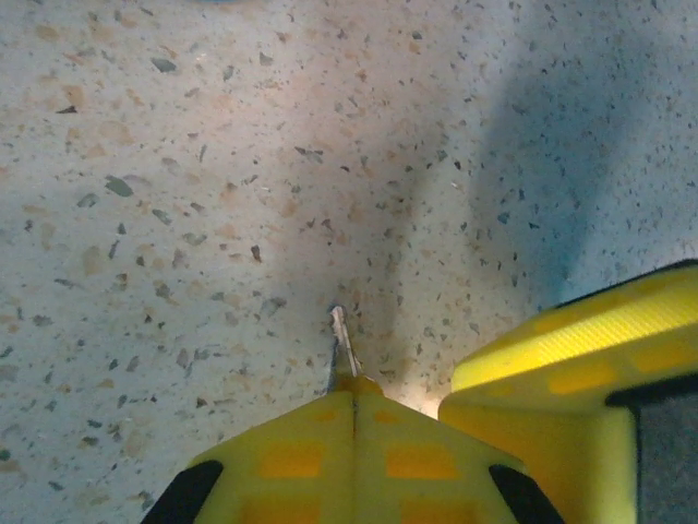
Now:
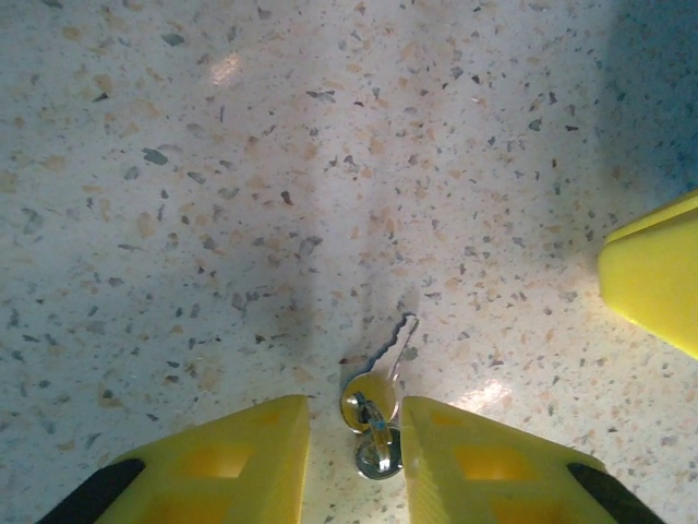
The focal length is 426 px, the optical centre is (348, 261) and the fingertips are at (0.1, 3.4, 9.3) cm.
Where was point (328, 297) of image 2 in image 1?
[283, 364]
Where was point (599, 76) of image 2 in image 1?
[561, 183]
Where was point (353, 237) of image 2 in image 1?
[318, 304]
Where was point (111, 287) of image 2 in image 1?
[36, 327]
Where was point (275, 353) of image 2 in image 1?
[215, 420]
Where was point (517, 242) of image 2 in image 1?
[473, 328]
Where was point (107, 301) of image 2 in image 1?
[27, 343]
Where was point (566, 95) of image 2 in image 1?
[533, 194]
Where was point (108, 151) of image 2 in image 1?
[64, 171]
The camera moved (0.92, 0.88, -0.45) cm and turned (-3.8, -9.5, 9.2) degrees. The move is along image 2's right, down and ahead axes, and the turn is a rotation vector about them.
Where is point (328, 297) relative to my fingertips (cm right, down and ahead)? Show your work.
In image 1: (283, 364)
Lens distortion: small
Without the rotation = (283, 364) rotated by (3.8, 9.5, -9.2) degrees = (369, 337)
Disparity in x = 369 - 328 = 41 px
Pixels from centre = 369 - 348 = 21 px
Depth = (focal length * move right - pixels from centre * move ahead) / disparity = (426 * 0.92 - 21 * (-0.45)) / 41 = (391.92 - (-9.45)) / 41 = 401.37 / 41 = 9.8 cm
Right of the camera = (x - centre x) * depth / focal length = (328 - 348) * 9.8 / 426 = -0.5 cm
Down from the camera = (y - centre y) * depth / focal length = (297 - 261) * 9.8 / 426 = 0.8 cm
Offset = (right, down, depth) - fingertips = (-0.5, 0.8, 9.8) - (0.1, 3.4, 9.3) = (-0.6, -2.6, 0.5) cm
Would the fingertips close on that exact spot? no
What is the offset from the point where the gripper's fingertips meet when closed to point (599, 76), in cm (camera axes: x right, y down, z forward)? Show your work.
In image 1: (561, 183)
Lens distortion: small
Without the rotation = (561, 183) rotated by (3.8, 9.5, -9.2) degrees = (643, 100)
Disparity in x = 643 - 599 = 44 px
Pixels from centre = 643 - 348 = 295 px
Depth = (focal length * move right - pixels from centre * move ahead) / disparity = (426 * 0.92 - 295 * (-0.45)) / 44 = (391.92 - (-132.75)) / 44 = 524.67 / 44 = 11.9 cm
Right of the camera = (x - centre x) * depth / focal length = (599 - 348) * 11.9 / 426 = 7.0 cm
Down from the camera = (y - centre y) * depth / focal length = (76 - 261) * 11.9 / 426 = -5.2 cm
Offset = (right, down, depth) - fingertips = (7.0, -5.2, 11.9) - (0.1, 3.4, 9.3) = (6.9, -8.6, 2.6) cm
Would the fingertips close on that exact spot? no
